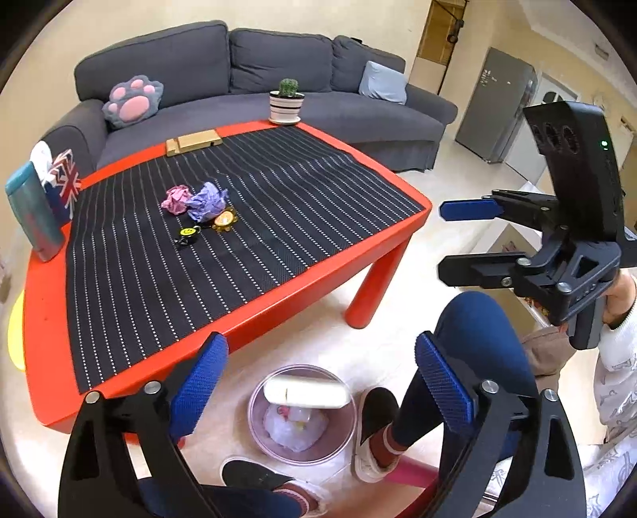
depth diff pixel <404, 161> - pixel <254, 358> (centimetres) = 80.7
